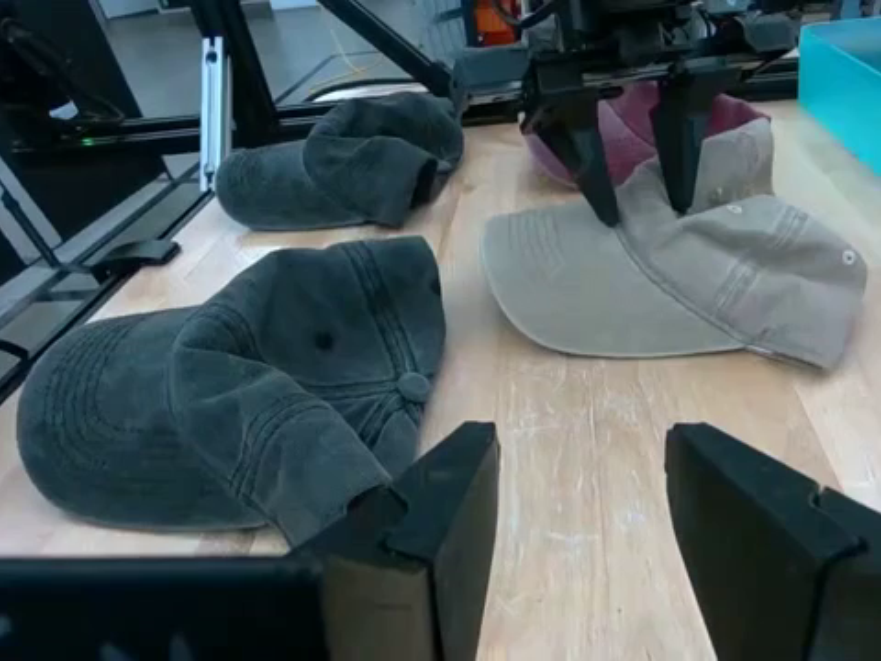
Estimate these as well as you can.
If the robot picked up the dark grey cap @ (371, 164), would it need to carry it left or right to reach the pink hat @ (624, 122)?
right
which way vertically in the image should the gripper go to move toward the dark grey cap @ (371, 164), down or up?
up
